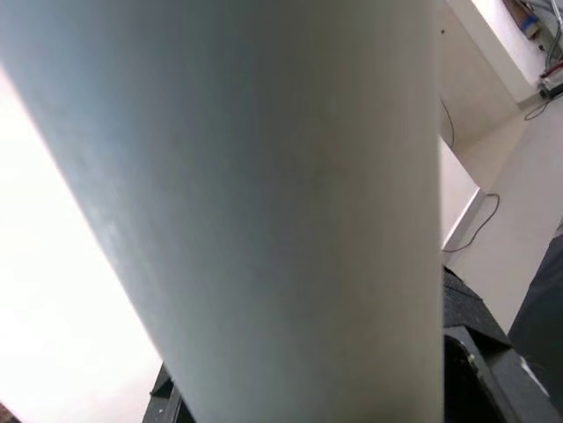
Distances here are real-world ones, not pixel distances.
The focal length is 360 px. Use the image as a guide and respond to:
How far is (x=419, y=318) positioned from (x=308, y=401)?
0.02m

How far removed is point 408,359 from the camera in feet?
0.21

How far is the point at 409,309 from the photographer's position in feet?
0.20

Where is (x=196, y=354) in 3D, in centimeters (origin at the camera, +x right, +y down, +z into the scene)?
(-1.5, 2.5, 6.1)

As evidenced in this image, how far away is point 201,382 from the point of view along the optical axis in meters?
0.06

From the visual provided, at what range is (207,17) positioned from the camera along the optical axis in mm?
40

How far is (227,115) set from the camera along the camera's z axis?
0.04 meters

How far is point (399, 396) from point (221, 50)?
65 mm

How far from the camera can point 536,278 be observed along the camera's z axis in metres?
0.45

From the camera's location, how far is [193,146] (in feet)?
0.15

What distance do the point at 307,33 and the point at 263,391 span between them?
0.186ft

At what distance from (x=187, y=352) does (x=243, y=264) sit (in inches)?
0.89

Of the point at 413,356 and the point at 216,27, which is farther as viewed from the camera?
the point at 413,356

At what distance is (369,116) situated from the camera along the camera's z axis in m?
0.05

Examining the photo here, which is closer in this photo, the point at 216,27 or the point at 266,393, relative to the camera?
the point at 216,27

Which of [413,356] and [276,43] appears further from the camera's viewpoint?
[413,356]

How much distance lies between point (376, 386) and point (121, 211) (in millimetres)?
53

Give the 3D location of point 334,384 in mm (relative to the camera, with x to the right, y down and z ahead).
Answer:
(9, 31, 61)

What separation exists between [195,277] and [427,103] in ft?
0.14

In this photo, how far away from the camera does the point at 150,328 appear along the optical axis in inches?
2.58

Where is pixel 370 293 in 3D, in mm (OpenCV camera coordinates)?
(14, 14, 56)
